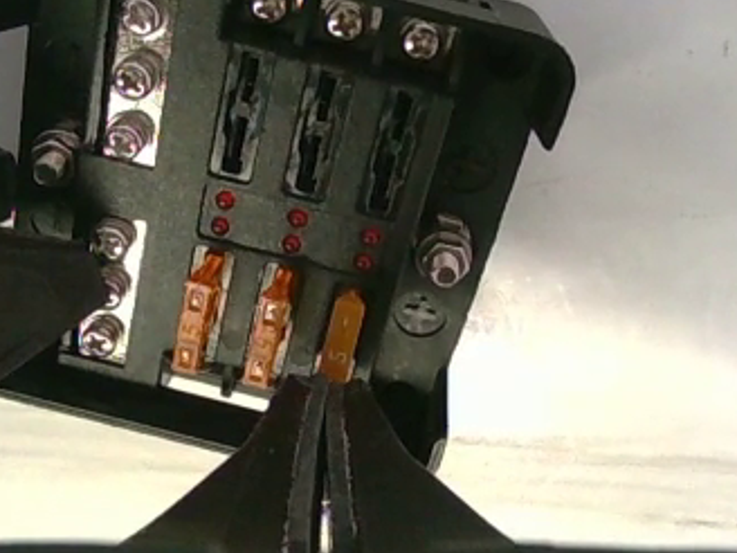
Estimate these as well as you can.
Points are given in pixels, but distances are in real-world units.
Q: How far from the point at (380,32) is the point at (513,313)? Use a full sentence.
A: The point at (513,313) and the point at (380,32) are 6.8 cm apart.
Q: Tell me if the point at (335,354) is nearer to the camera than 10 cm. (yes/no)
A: no
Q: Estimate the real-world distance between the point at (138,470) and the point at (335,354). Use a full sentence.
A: Measured point to point, the point at (138,470) and the point at (335,354) are 7.9 cm apart.
